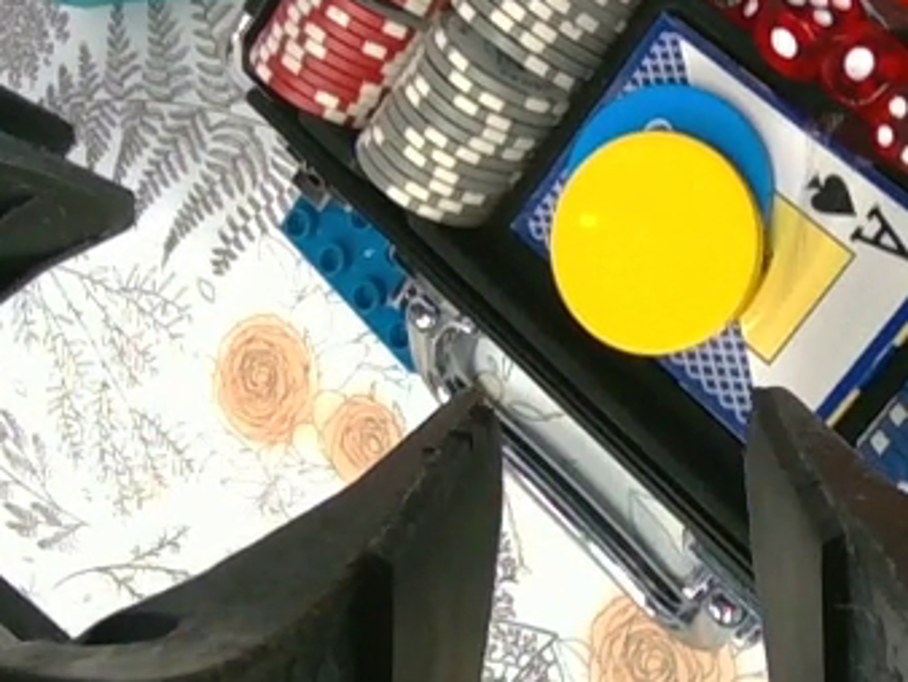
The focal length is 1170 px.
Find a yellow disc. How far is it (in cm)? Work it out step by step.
Pixel: (662, 242)
Edge pixels: (658, 132), (658, 353)
Size in the image = 353 - 132 = 221 px
Physical size ≈ 4.9 cm
Distance = focal length × physical size / size in the image = 1170 × 4.9 / 221 = 25.9 cm
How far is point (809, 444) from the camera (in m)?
0.117
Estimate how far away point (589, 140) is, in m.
0.273
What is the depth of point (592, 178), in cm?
26.7
